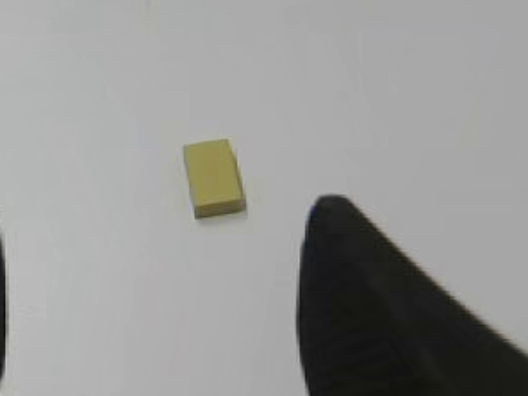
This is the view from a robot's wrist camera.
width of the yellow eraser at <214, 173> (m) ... 0.02
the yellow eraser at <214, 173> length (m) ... 0.03
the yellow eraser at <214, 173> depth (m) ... 0.37
